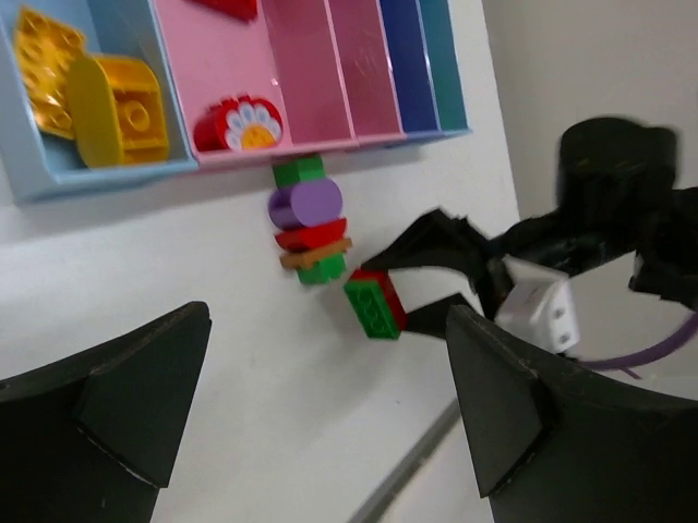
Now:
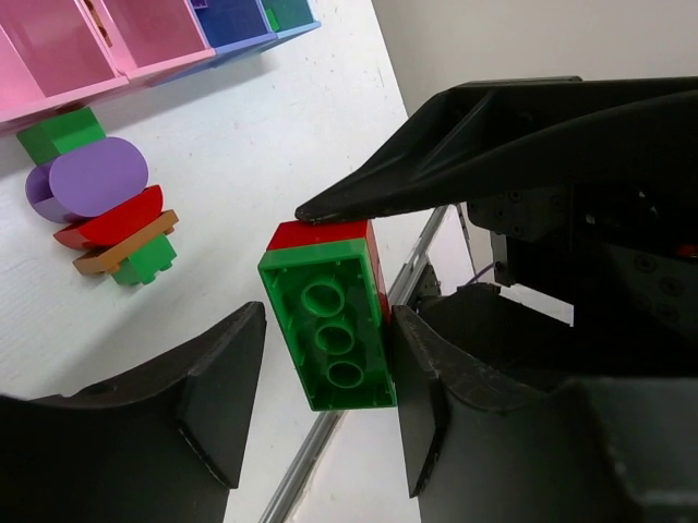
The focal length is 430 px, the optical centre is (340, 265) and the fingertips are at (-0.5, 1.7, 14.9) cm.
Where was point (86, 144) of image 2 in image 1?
[315, 179]
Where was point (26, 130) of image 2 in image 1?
[278, 165]
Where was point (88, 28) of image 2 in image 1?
[343, 103]
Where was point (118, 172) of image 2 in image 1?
[327, 202]
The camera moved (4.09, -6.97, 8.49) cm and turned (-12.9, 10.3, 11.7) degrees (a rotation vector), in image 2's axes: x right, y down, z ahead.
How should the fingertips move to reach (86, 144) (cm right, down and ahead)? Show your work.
In image 1: (315, 179)
Lens distortion: small
With the camera's turn undone = (315, 179) rotated by (12.9, -10.3, -11.7) degrees = (201, 84)
Disparity in x = 201 - 86 = 115 px
Pixels from centre = 201 - 340 = -139 px
Depth = (focal length · move right - pixels from centre · move ahead) / disparity = (430 · 4.09 - (-139) · 8.49) / 115 = (1758.7 - (-1180.11)) / 115 = 2938.81 / 115 = 25.6 cm
Right of the camera ≈ -15.3 cm
Down from the camera ≈ -7.3 cm
Offset = (right, down, depth) - fingertips = (-15.3, -7.3, 25.6) - (-0.5, 1.7, 14.9) = (-14.8, -9.0, 10.7) cm
Would closing now pinch that exact spot? no
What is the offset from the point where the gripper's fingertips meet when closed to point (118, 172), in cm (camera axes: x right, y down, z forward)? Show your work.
In image 1: (327, 202)
Lens distortion: small
With the camera's turn undone = (327, 202) rotated by (12.9, -10.3, -11.7) degrees = (221, 108)
Disparity in x = 221 - 118 = 103 px
Pixels from centre = 221 - 340 = -119 px
Depth = (focal length · move right - pixels from centre · move ahead) / disparity = (430 · 4.09 - (-119) · 8.49) / 103 = (1758.7 - (-1010.31)) / 103 = 2769.01 / 103 = 26.9 cm
Right of the camera ≈ -14.1 cm
Down from the camera ≈ -5.9 cm
Offset = (right, down, depth) - fingertips = (-14.1, -5.9, 26.9) - (-0.5, 1.7, 14.9) = (-13.6, -7.6, 12.0) cm
Would closing now pinch that exact spot? no
